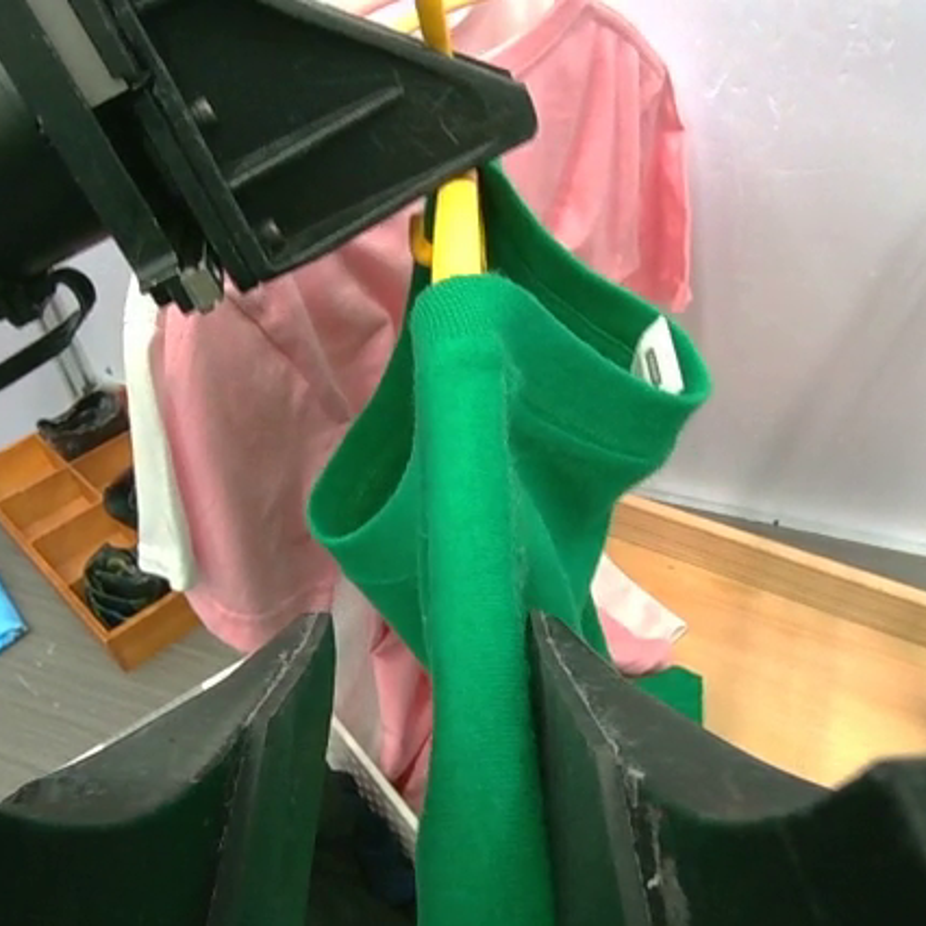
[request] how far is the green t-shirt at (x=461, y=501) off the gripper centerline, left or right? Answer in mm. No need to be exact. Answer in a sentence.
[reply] Seen from the wrist camera, the green t-shirt is offset from the fingertips by 6 millimetres right.
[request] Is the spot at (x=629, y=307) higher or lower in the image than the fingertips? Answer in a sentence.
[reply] In the image, the spot at (x=629, y=307) appears higher than the fingertips.
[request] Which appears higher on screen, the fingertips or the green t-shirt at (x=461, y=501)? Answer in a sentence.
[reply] The green t-shirt at (x=461, y=501) is higher in the photo.
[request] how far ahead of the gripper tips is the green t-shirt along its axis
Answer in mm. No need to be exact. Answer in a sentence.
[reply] Looking down the gripper's axis, the fingertips are behind the green t-shirt by 10 millimetres.
